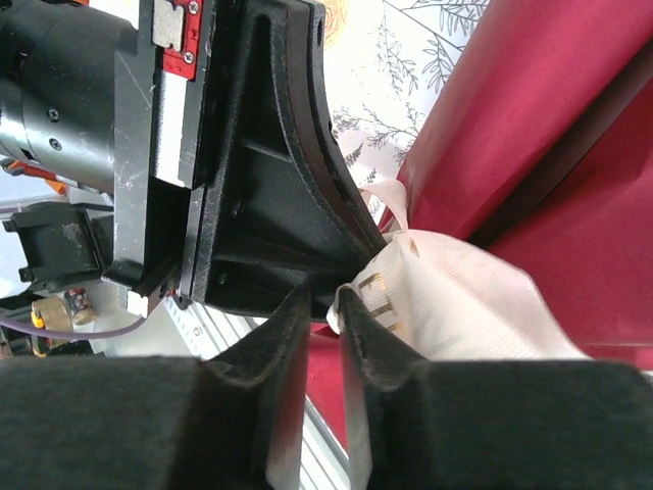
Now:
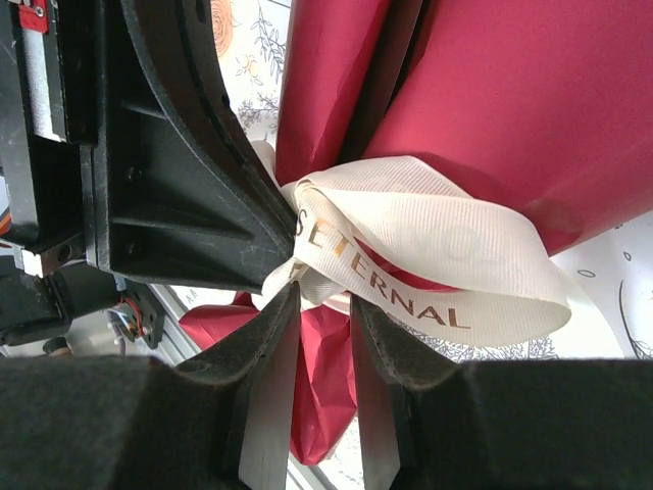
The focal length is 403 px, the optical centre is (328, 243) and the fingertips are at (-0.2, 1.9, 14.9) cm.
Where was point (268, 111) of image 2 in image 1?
[370, 123]
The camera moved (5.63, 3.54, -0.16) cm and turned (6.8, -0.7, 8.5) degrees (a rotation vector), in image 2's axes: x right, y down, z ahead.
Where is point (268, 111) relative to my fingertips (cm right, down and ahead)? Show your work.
In image 1: (370, 123)
Lens distortion: small
Without the rotation = (370, 123) rotated by (-6.8, 0.7, -8.5) degrees = (359, 168)
Shift in x = 359 - 268 = 91 px
Pixels from centre = 359 - 328 = 31 px
Depth = (focal length * move right - pixels from centre * move ahead) / shift = (403 * 5.63 - 31 * (-0.16)) / 91 = (2268.89 - (-4.96)) / 91 = 2273.85 / 91 = 25.0 cm
Right of the camera = (x - centre x) * depth / focal length = (268 - 328) * 25.0 / 403 = -3.7 cm
Down from the camera = (y - centre y) * depth / focal length = (111 - 243) * 25.0 / 403 = -8.2 cm
Offset = (right, down, depth) - fingertips = (-3.7, -8.2, 25.0) - (-0.2, 1.9, 14.9) = (-3.5, -10.1, 10.1) cm
Is that point where the fingertips would close? no
